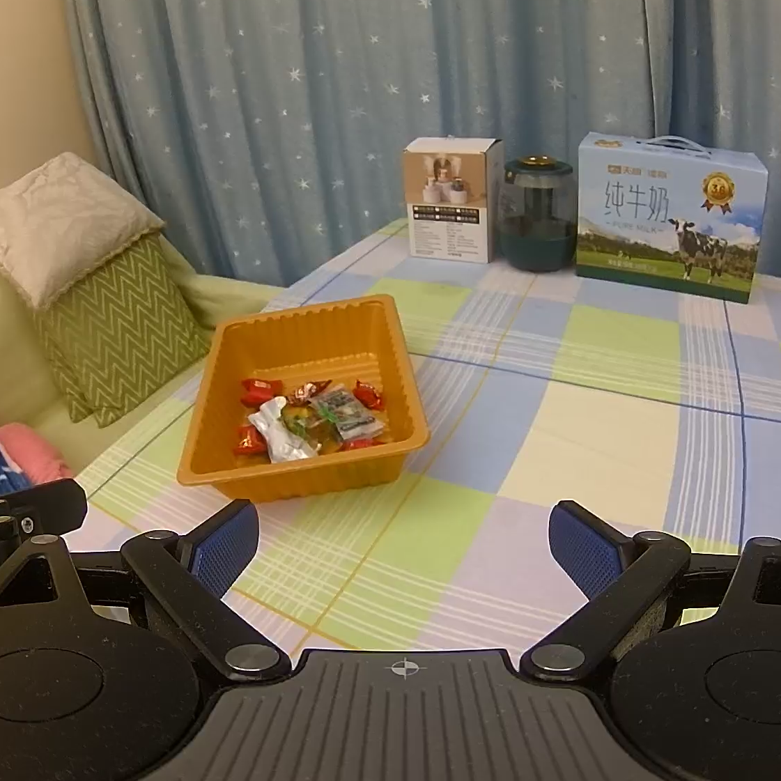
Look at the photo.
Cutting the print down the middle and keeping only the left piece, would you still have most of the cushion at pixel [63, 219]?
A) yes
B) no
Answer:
A
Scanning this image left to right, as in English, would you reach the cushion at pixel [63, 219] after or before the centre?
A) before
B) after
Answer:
A
